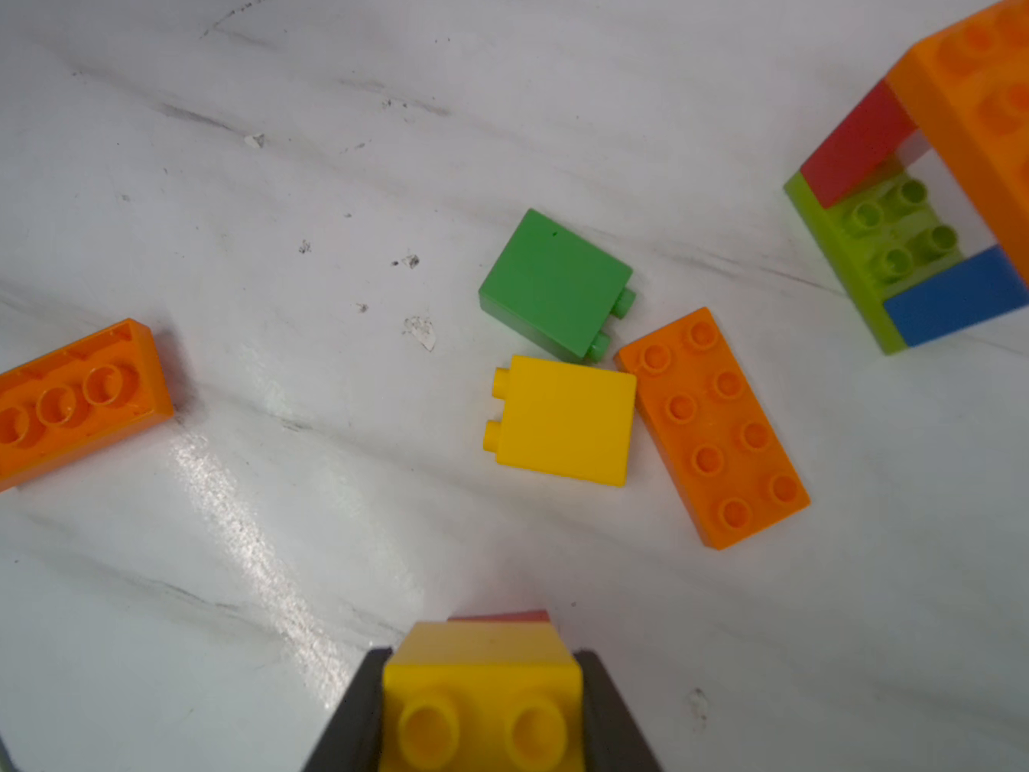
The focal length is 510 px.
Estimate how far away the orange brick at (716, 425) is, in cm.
15.4
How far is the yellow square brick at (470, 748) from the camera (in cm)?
7.6
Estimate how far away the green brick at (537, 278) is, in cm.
15.6
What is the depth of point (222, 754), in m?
0.156
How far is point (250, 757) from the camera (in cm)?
15.5
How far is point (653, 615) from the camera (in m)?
0.156
